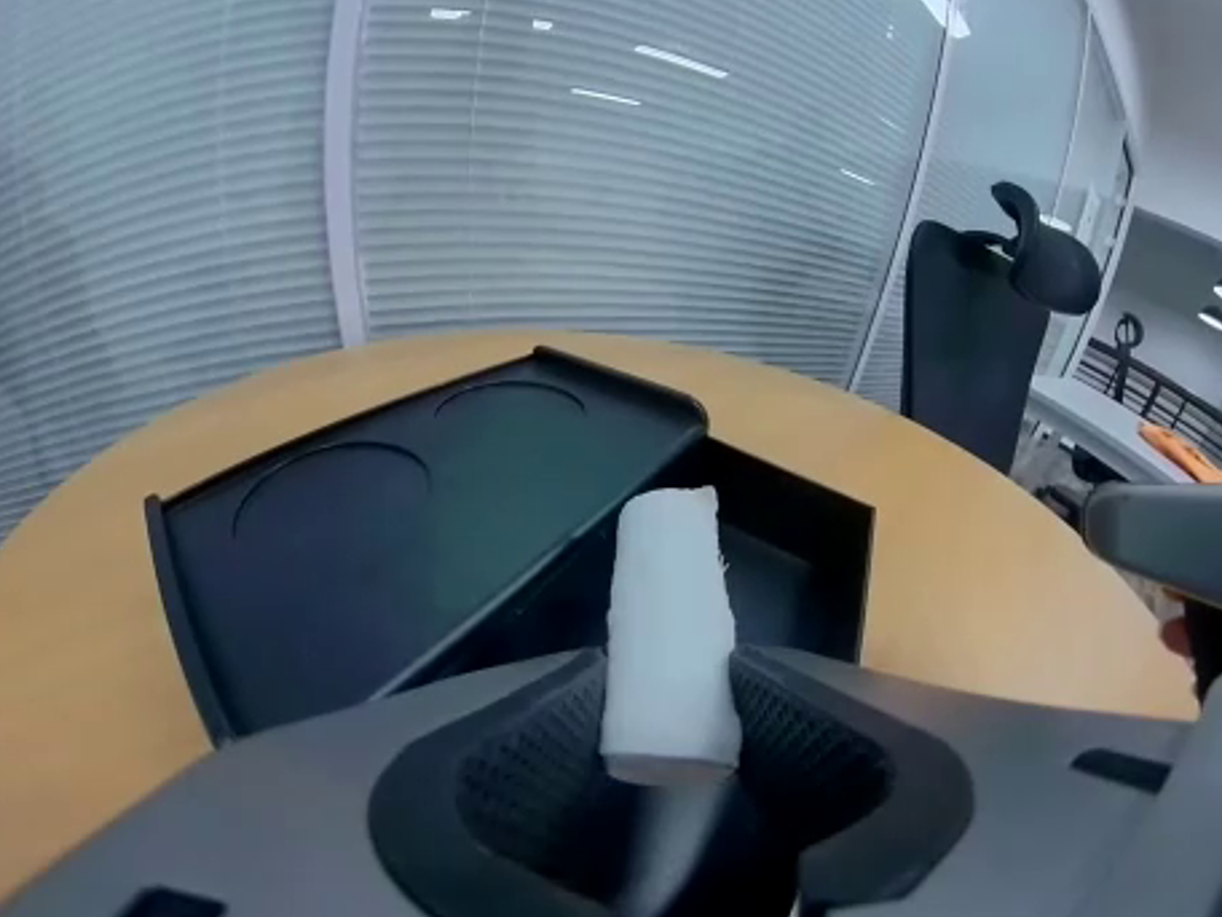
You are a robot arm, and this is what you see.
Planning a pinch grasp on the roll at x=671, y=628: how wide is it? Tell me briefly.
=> Edge to edge, the roll at x=671, y=628 spans 33 millimetres.
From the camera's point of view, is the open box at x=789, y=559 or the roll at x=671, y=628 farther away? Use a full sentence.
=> Between the roll at x=671, y=628 and the open box at x=789, y=559, the more distant from the lens is the open box.
